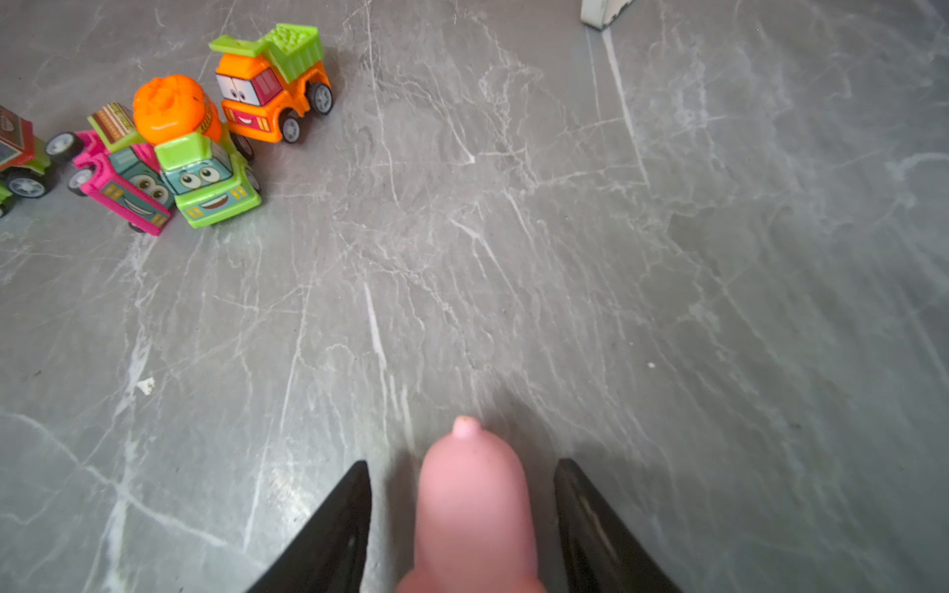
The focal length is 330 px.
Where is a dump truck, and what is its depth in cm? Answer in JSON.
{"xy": [272, 72], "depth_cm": 13.6}
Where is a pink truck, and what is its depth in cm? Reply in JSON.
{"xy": [116, 176], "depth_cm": 13.2}
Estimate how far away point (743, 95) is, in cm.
13.6
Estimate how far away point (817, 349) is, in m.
0.10
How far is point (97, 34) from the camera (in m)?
0.22
